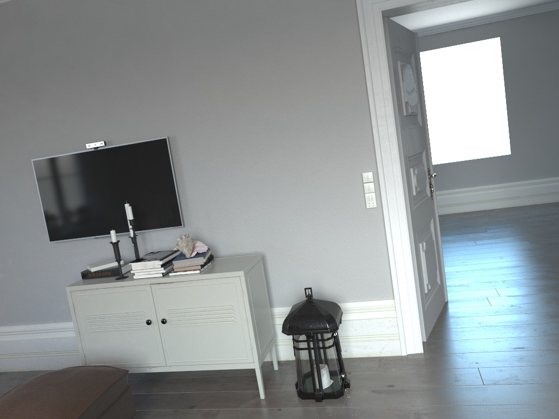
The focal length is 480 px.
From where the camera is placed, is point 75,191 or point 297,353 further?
point 75,191

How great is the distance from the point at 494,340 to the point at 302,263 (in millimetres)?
1290

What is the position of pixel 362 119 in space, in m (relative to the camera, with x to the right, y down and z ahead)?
(0.50, -0.52, 2.89)

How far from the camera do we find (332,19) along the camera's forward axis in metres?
2.84

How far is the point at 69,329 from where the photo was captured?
3.58m

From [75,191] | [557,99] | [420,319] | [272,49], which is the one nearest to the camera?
[272,49]

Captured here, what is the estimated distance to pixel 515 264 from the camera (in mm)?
4436

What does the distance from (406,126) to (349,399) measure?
1730mm

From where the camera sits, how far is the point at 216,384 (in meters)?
3.01

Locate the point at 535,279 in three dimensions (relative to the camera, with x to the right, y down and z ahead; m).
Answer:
(2.11, 0.60, 3.99)

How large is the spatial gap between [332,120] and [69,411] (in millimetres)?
2049

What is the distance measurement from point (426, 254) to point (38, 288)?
2840 mm

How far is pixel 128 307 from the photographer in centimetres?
286

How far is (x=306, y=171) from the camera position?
3.02 m

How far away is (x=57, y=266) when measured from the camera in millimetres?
3554

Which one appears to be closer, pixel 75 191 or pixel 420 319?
pixel 420 319

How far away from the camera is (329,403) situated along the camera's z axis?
102 inches

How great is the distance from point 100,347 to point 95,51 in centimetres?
192

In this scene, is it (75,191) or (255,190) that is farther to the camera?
(75,191)

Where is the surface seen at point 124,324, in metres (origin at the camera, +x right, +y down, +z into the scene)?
(-0.92, 0.71, 2.88)

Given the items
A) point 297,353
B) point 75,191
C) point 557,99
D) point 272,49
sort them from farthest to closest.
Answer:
point 557,99 > point 75,191 > point 272,49 > point 297,353

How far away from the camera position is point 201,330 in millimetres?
2774

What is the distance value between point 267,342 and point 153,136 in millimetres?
1528
